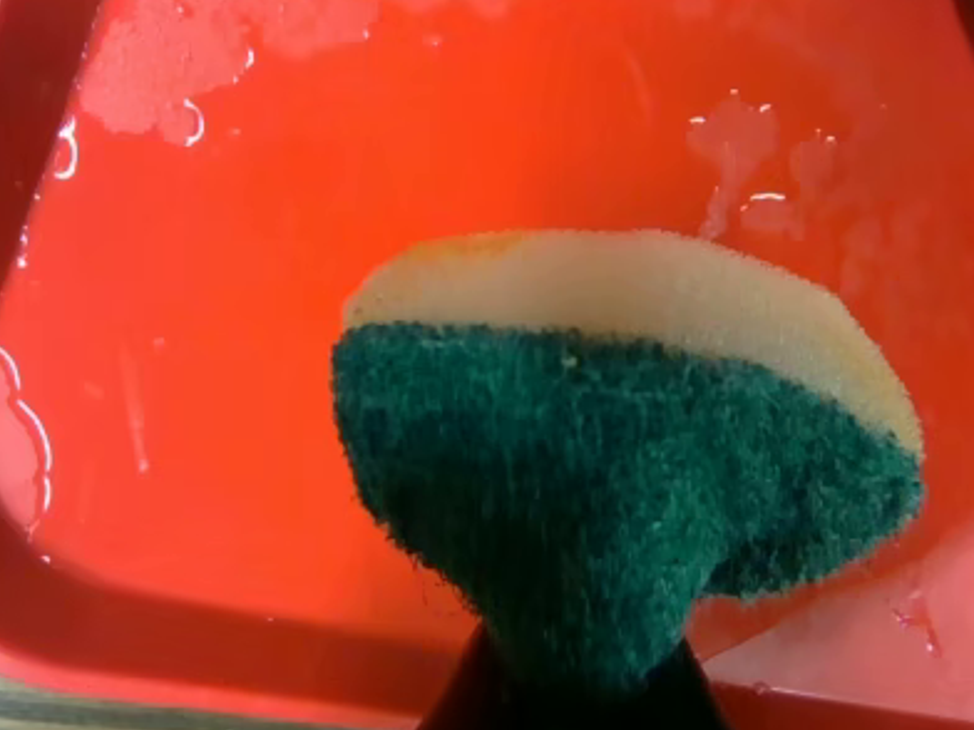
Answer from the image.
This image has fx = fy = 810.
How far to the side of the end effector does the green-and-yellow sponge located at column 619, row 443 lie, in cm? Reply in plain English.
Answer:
Around 0.4 cm to the right.
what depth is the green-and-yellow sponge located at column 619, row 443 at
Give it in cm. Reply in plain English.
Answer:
Depth: 6.9 cm.
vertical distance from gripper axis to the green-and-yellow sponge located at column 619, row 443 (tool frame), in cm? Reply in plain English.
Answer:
Offset is 3.4 cm up.
